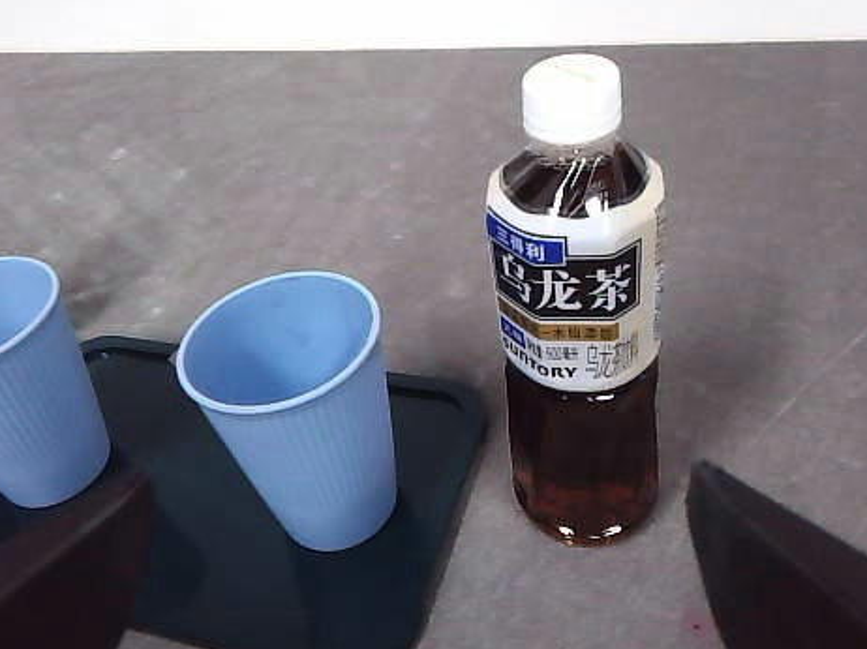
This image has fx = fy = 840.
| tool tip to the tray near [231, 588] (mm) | 287 |
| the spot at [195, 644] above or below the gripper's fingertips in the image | below |
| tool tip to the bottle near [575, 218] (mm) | 159 |
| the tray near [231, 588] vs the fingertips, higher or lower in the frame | lower |
